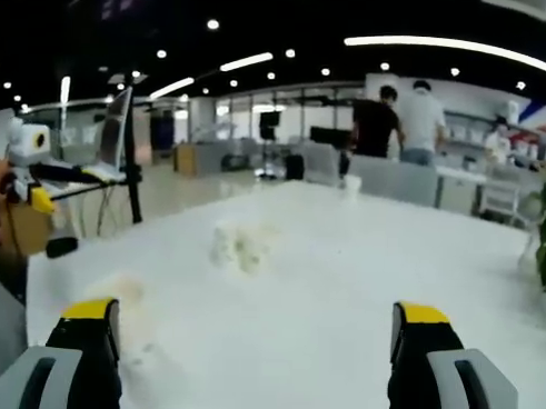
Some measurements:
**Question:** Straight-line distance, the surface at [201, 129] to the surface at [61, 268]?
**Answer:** About 5810 mm.

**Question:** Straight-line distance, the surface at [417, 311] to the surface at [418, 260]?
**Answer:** About 472 mm.

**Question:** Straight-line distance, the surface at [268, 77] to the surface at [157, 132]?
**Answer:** About 3265 mm.

